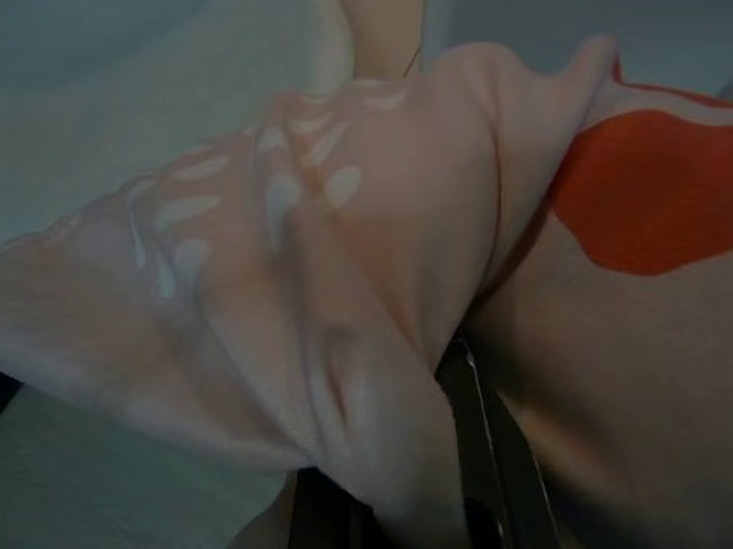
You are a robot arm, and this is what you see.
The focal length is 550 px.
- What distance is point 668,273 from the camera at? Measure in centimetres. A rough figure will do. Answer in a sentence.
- In this image, the depth of point 668,273 is roughly 8cm.
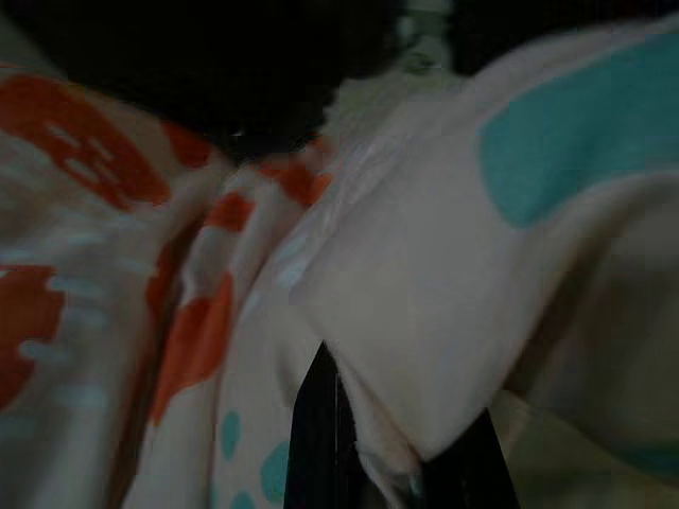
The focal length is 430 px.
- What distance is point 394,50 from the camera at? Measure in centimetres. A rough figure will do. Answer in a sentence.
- In this image, the depth of point 394,50 is roughly 100cm.
